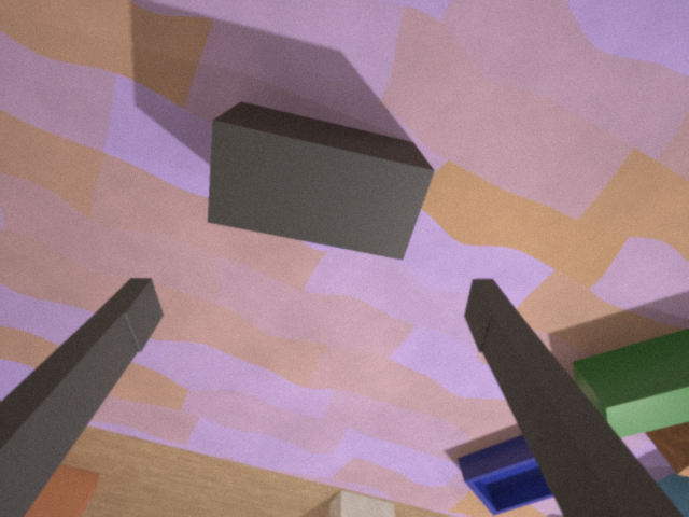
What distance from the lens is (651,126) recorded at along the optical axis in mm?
224

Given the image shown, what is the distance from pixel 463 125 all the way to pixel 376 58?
0.064 meters

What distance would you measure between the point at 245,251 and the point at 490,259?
174mm

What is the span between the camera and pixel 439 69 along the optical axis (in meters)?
0.207

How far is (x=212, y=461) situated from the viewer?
73.97 inches

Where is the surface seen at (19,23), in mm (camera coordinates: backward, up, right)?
(-193, 121, -167)

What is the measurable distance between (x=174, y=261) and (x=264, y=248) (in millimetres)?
65

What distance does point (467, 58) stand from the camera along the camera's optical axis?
20.5cm

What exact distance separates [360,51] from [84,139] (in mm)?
169

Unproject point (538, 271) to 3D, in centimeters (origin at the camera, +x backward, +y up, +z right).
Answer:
(-27.5, -1.0, 14.2)

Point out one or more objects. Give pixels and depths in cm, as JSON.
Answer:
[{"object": "tray", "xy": [507, 483], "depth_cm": 41.0}, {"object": "block", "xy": [315, 181], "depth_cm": 17.9}]

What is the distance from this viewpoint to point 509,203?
24.8 cm

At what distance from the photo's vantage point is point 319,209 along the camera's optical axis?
0.612 ft

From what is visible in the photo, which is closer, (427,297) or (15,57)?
(15,57)

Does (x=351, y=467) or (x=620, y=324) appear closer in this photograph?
(x=620, y=324)

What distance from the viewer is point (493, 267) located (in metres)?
0.273

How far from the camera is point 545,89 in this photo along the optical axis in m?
0.213

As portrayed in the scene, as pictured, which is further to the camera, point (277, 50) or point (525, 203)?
point (525, 203)
